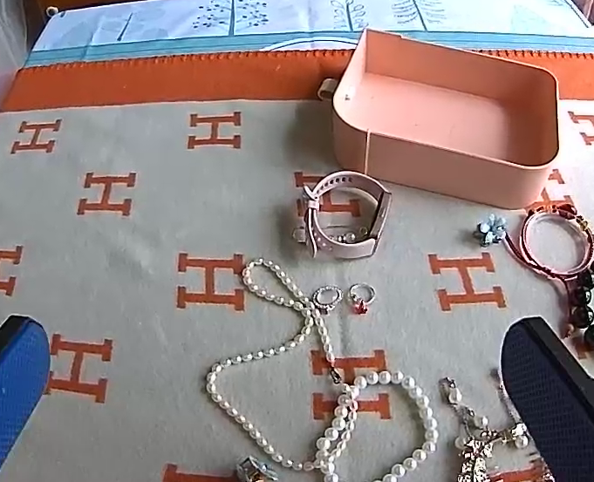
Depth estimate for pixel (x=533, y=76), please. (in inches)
16.4in
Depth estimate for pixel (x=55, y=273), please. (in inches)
14.4in
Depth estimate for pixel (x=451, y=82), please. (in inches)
17.9in
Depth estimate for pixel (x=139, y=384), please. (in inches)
12.5in
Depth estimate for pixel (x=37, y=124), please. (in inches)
18.2in
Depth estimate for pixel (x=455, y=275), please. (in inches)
14.0in
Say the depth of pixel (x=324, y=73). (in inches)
19.1in
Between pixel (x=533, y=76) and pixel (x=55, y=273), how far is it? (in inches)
16.5in
